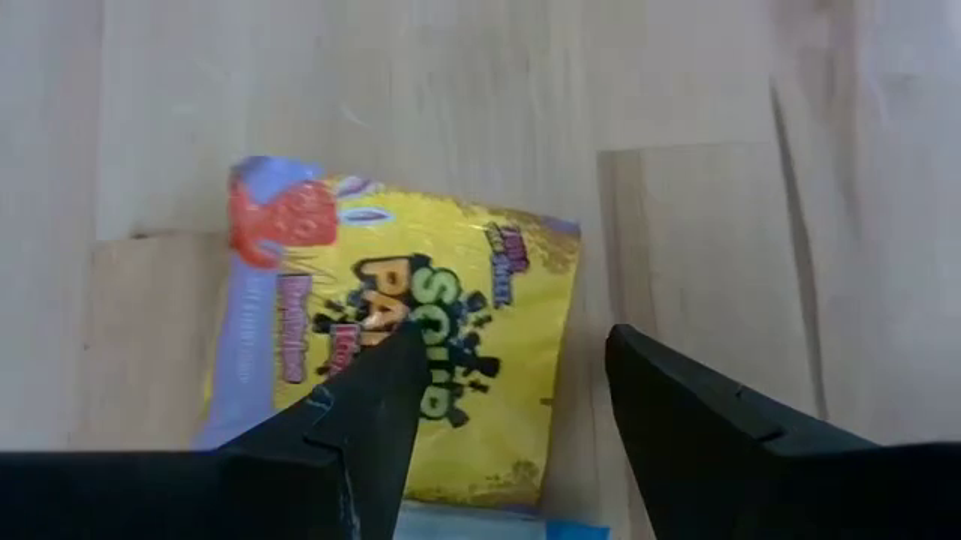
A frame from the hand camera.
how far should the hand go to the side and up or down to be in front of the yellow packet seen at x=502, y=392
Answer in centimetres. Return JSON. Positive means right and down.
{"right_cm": -0.5, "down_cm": 0.8}
